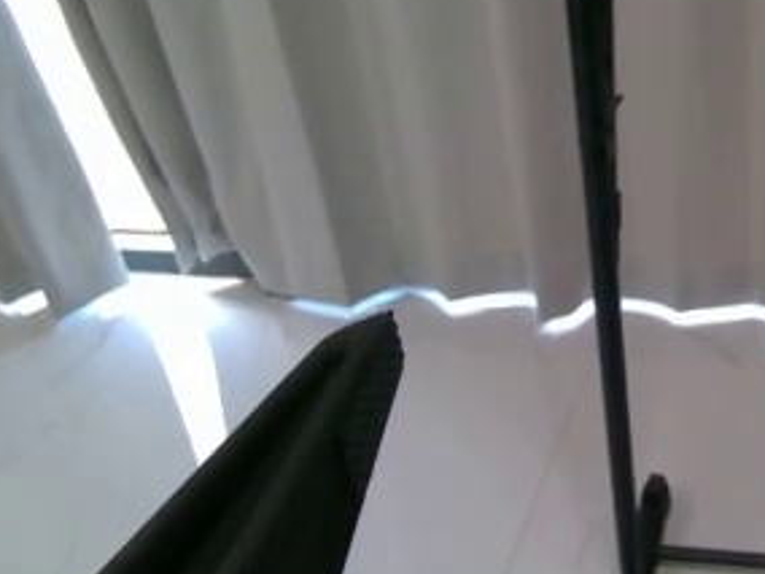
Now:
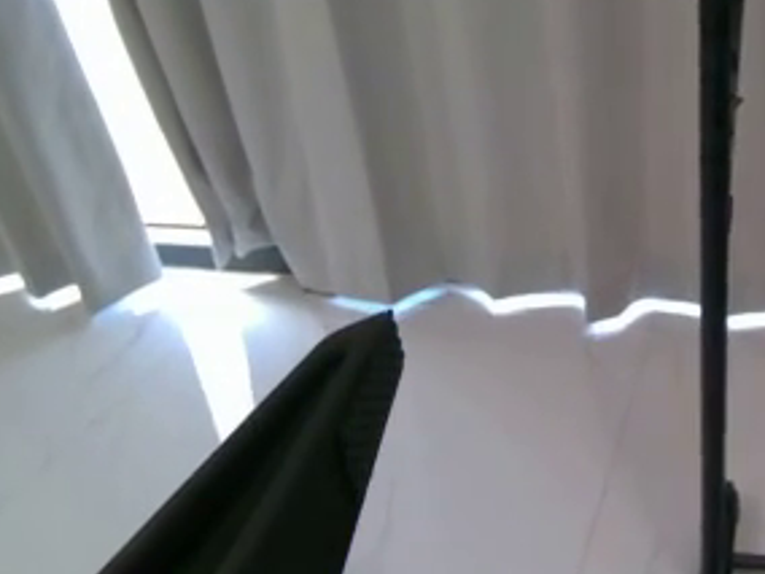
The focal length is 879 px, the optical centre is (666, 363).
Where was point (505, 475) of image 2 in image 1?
[445, 471]
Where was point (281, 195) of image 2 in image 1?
[239, 199]
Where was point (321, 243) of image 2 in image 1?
[280, 247]
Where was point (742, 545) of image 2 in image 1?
[669, 538]
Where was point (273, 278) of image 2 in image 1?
[237, 282]
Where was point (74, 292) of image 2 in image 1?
[40, 298]
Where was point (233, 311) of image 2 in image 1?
[197, 314]
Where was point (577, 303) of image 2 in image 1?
[530, 302]
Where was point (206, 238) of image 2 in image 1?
[168, 243]
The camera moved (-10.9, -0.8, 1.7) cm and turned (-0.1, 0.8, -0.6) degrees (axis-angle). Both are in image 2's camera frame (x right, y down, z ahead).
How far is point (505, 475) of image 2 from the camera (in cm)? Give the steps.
In image 1: (445, 471)
Lens distortion: small
Corrected for the turn = (445, 471) rotated by (0.1, -0.8, 0.6) degrees = (431, 467)
Shift in x = 431 - 505 = -74 px
Pixels from centre = 431 - 666 = -235 px
Depth = (focal length * move right - pixels from centre * move ahead) / shift = (879 * (-10.9) - (-235) * 1.7) / (-74) = (-9581.1 - (-399.5)) / (-74) = -9181.6 / (-74) = 124.1 cm
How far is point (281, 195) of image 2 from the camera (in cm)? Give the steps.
In image 1: (239, 199)
Lens distortion: small
Corrected for the turn = (239, 199) rotated by (0.1, -0.8, 0.6) degrees = (225, 192)
Shift in x = 225 - 281 = -56 px
Pixels from centre = 225 - 666 = -441 px
Depth = (focal length * move right - pixels from centre * move ahead) / shift = (879 * (-10.9) - (-441) * 1.7) / (-56) = (-9581.1 - (-749.7)) / (-56) = -8831.4 / (-56) = 157.7 cm
